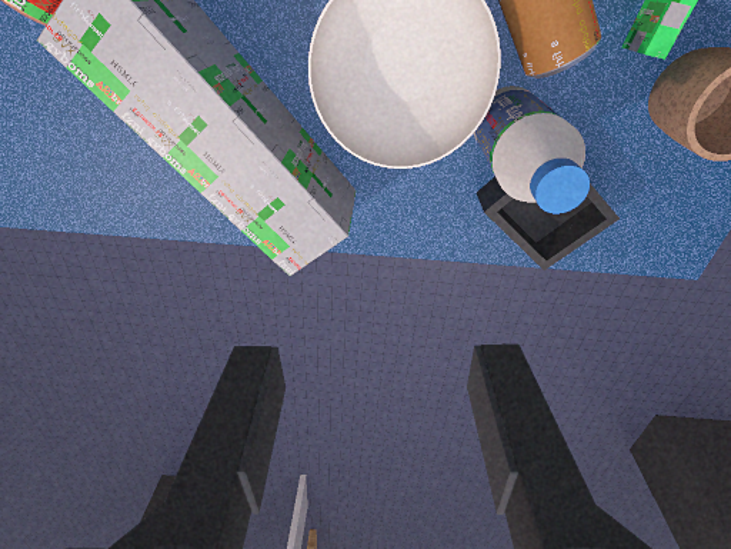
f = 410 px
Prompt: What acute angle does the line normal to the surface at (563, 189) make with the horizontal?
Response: 90 degrees

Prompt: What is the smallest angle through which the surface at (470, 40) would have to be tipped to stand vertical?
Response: 39 degrees

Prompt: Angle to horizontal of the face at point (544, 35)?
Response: 27 degrees

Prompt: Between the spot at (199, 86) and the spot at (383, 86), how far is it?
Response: 14.9 centimetres

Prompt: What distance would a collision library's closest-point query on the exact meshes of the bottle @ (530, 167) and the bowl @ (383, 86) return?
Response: 0.9 centimetres

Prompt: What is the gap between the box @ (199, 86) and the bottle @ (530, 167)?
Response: 11.9 centimetres

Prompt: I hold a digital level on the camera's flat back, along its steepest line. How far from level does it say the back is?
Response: 36 degrees

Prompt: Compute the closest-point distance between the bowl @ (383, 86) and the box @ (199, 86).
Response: 3.4 centimetres

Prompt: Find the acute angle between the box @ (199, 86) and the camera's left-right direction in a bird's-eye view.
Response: 51 degrees

